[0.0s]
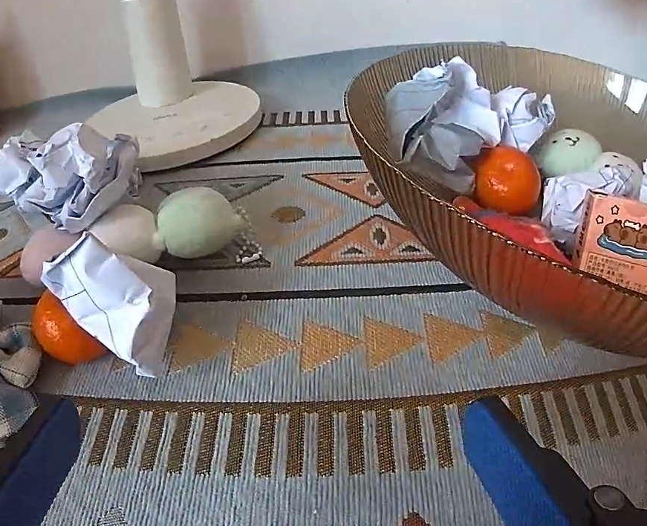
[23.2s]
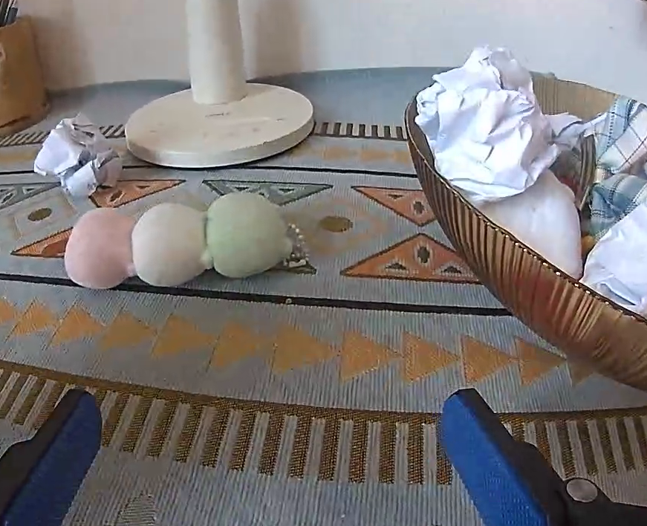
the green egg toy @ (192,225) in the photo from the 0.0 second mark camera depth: 8.1 in
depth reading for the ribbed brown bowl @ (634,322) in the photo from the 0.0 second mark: 4.4 in
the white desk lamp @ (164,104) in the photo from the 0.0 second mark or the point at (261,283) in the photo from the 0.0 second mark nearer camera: the point at (261,283) in the photo from the 0.0 second mark
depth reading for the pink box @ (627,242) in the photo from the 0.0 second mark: 6.3 in
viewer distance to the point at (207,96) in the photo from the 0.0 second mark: 14.6 in
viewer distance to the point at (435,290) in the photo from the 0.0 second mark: 8.3 in
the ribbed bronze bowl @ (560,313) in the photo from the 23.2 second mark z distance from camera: 5.2 in
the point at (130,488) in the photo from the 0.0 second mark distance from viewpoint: 5.4 in
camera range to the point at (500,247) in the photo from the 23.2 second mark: 5.6 in
